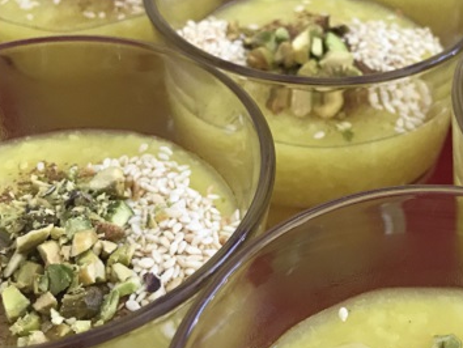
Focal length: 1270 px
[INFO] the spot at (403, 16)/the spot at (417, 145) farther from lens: spot at (403, 16)
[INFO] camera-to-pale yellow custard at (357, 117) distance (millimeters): 271
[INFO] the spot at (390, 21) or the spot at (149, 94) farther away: spot at (390, 21)
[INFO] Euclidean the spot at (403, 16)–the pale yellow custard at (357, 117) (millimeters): 71
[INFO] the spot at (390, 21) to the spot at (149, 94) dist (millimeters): 86
